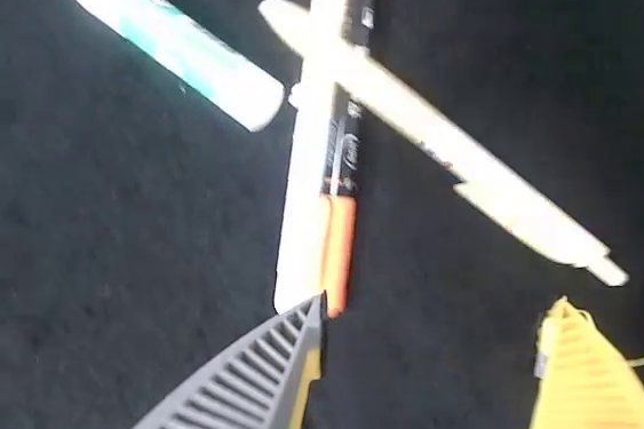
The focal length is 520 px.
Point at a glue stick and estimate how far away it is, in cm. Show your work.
Position in the image: (173, 44)
Edge pixels: (160, 64), (193, 19)
Size in pixels = sqrt((193 - 160)^2 + (64 - 19)^2) = 56 px
True size: about 2.0 cm
Distance from the camera = focal length * true size / size in pixels = 520 * 2.0 / 56 = 18.6 cm
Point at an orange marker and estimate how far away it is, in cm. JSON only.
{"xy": [333, 135], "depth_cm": 18.8}
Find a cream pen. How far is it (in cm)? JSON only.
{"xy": [458, 158], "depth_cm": 18.5}
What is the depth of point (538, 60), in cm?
18.0
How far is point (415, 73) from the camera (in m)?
0.187
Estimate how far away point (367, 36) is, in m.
0.187
